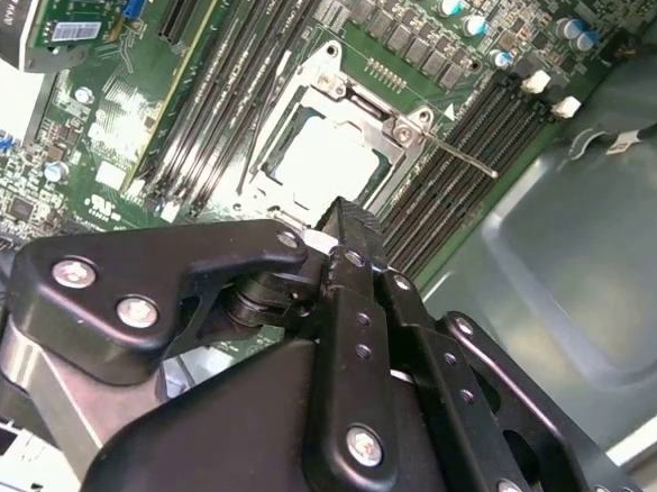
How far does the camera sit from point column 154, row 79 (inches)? About 8.6 inches from the camera.
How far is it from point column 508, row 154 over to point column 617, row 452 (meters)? The distance is about 0.156 meters.
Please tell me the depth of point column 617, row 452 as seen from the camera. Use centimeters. 12.2 centimeters or so.
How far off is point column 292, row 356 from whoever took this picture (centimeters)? Somewhere near 8.5 centimeters.
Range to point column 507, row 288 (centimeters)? Close to 21.2 centimeters.
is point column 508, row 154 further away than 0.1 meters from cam yes
